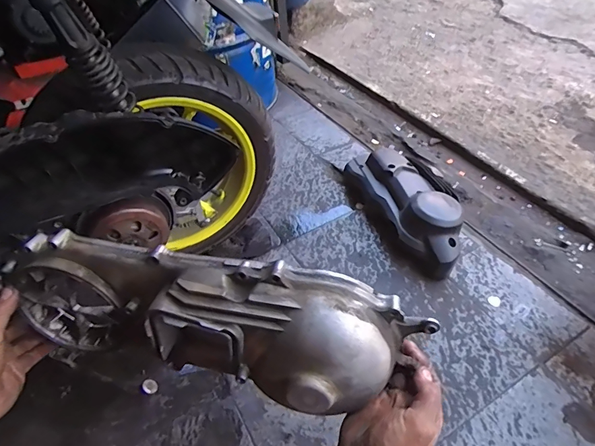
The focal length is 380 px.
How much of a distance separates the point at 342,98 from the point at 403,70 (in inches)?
14.53

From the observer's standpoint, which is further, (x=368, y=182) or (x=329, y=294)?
(x=368, y=182)

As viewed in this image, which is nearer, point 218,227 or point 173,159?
point 173,159

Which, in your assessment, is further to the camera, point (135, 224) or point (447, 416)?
point (447, 416)

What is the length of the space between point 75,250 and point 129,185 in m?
0.223

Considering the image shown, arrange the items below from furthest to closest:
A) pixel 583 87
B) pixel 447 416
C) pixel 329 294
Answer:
pixel 583 87 > pixel 447 416 > pixel 329 294

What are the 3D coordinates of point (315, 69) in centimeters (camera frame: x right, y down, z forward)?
(8.8, -74.7, 185.6)

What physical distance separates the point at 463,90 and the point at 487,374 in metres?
1.263

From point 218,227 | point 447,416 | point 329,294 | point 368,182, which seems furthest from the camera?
point 368,182

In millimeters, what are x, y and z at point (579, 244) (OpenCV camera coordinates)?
(806, 61, 1097)

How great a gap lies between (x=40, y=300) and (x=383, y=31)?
6.946 ft

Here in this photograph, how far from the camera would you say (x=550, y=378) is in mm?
785

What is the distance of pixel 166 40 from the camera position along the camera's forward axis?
76.9cm

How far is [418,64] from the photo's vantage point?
1.819m

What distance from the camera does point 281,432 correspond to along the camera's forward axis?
734 millimetres

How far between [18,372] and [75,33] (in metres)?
0.416

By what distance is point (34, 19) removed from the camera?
1.119 metres

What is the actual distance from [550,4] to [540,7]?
6.8 cm

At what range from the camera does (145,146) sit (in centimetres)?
59.9

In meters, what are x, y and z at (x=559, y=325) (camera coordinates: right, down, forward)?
(0.591, 0.232, 0.866)

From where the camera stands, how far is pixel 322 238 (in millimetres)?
1070

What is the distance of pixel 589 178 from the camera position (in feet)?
4.120

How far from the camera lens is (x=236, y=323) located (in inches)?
13.96
